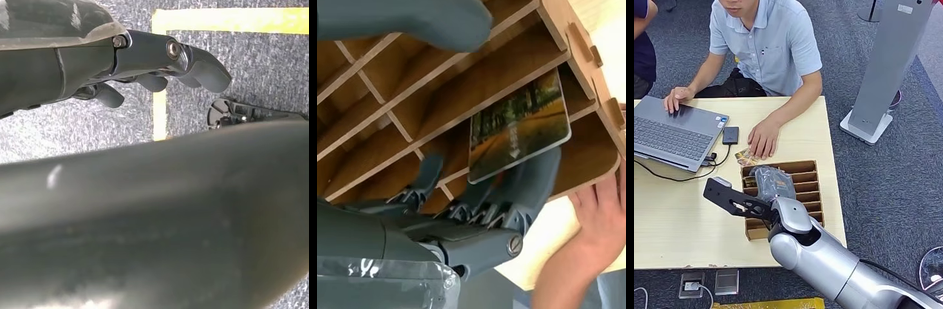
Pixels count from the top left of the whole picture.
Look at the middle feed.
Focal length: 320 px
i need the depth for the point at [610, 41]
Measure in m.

around 0.246 m

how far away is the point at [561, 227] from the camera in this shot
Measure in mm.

around 415 mm

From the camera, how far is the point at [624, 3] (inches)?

around 8.9 in

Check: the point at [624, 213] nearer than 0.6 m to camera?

yes

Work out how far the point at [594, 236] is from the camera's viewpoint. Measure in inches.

around 13.8 in

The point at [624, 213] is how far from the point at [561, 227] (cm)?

around 11.3 cm

